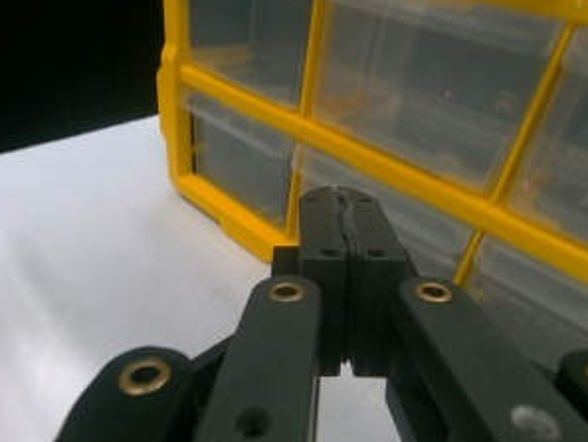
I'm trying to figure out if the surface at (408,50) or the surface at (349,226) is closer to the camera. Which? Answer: The surface at (349,226)
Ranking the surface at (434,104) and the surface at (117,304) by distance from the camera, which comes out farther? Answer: The surface at (117,304)
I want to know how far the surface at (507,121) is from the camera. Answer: 187 millimeters
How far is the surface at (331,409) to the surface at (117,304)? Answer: 153 millimeters
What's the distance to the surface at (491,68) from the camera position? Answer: 182 millimeters
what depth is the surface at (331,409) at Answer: 241 millimeters
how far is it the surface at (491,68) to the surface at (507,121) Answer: 24 millimeters
